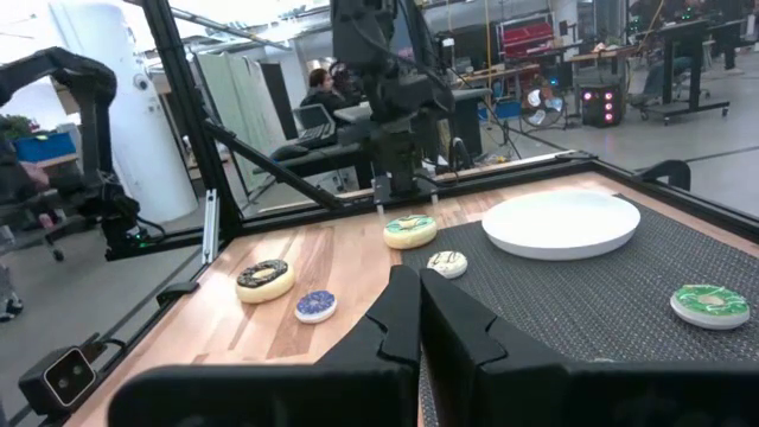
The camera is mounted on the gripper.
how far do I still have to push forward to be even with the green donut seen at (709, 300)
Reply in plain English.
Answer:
The approach depth from the fingertips to the green donut seen at (709, 300) is about 17.9 centimeters.
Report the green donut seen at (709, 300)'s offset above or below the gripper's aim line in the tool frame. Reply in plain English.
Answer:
The gripper's vertical error to the green donut seen at (709, 300), expressed in its own frame, is 12.3 centimeters down.
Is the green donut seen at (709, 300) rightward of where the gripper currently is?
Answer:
yes
